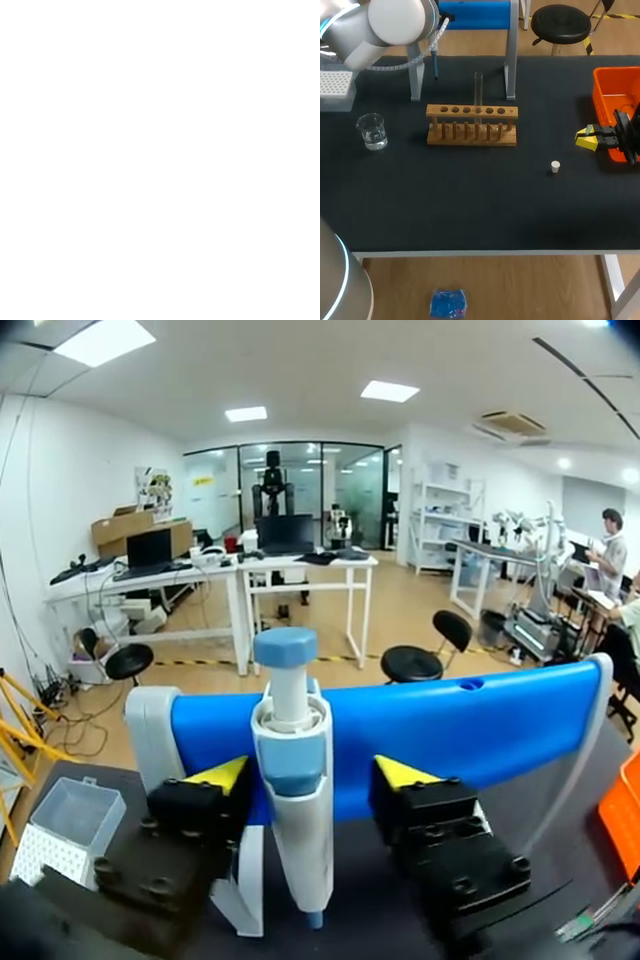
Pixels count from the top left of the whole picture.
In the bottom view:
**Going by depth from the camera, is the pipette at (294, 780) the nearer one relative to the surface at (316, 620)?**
yes

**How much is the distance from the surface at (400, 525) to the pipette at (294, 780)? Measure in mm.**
4934 mm

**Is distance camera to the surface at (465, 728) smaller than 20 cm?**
yes

